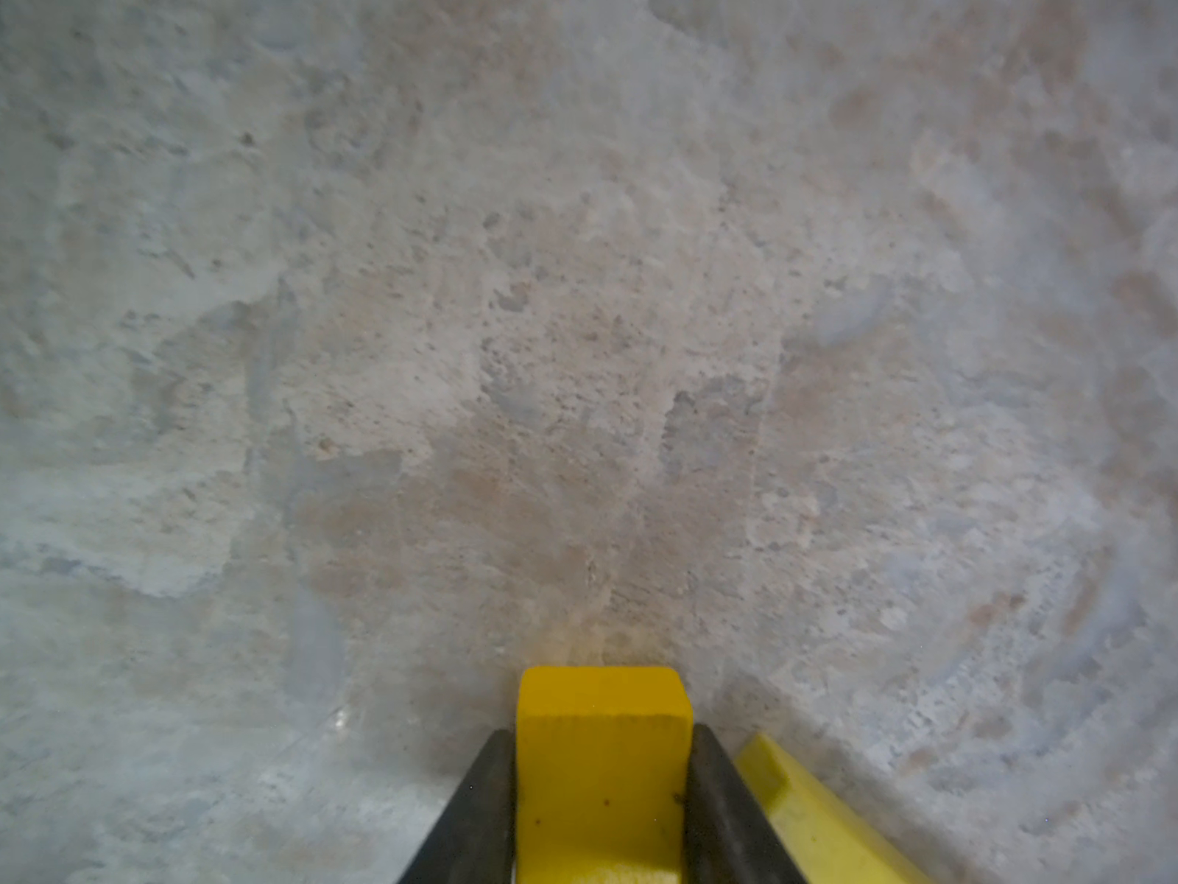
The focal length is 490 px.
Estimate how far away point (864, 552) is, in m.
0.09
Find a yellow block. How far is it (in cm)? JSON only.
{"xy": [604, 720], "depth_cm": 7.7}
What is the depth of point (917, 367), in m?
0.09
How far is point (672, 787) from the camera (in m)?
0.08
